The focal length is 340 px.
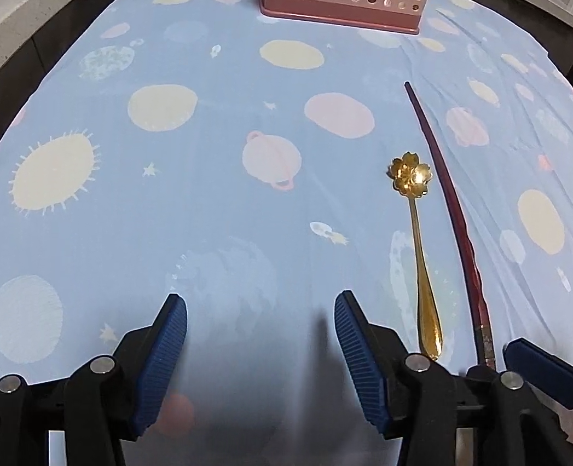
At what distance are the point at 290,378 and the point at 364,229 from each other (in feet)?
0.276

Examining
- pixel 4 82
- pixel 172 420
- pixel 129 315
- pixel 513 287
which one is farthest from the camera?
pixel 4 82

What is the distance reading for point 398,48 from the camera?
0.939 feet

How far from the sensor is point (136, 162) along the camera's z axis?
0.588 ft

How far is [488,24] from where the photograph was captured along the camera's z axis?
401mm

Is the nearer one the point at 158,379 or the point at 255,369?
the point at 158,379

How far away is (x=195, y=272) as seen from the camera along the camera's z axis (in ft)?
0.496

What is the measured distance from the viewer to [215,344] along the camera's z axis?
0.446 feet

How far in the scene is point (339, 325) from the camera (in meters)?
0.123

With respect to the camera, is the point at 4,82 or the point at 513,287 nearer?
the point at 513,287

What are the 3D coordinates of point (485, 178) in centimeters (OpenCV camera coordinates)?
(14.1, -3.5, 20.7)

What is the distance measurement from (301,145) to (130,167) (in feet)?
0.336

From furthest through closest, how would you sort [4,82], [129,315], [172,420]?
[4,82]
[129,315]
[172,420]

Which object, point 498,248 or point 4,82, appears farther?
point 4,82

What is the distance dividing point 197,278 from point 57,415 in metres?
0.094

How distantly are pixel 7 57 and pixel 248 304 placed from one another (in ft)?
1.014

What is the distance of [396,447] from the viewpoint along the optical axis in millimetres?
119

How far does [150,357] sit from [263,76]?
0.701 feet

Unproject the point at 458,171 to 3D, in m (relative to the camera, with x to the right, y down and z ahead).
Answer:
(0.118, -0.040, 0.206)

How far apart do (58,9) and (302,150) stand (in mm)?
340

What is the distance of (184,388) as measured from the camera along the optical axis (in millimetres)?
124

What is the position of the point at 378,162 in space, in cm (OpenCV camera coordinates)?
(5.7, -4.2, 19.9)

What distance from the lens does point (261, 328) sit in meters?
0.142
